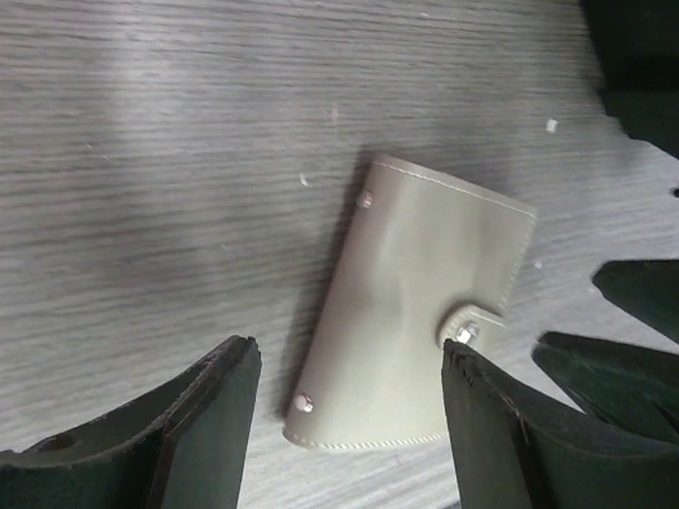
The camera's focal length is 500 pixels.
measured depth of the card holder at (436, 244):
17.0 centimeters.
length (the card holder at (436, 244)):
10.3 centimeters.
